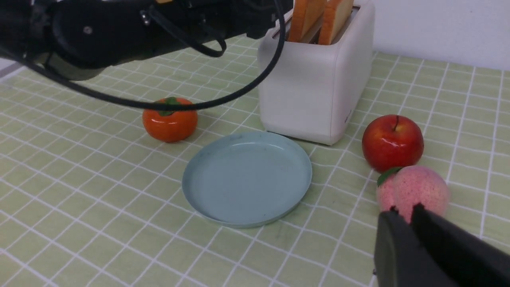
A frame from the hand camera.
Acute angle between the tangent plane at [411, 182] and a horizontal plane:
25°
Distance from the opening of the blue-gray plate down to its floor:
1.3cm
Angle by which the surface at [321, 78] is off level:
86°
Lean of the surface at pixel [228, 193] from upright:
89°
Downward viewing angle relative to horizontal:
39°
